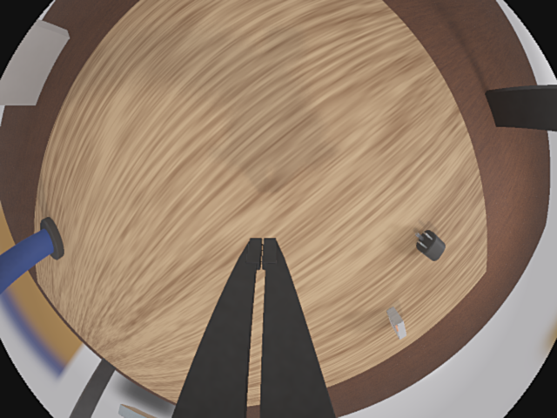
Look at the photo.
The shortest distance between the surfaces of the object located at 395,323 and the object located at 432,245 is 9 centimeters.
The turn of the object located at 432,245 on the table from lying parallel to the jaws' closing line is 30 degrees.
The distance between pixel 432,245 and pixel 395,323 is 13 centimeters.
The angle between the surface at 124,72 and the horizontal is 0 degrees.
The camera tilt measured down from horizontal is 74 degrees.
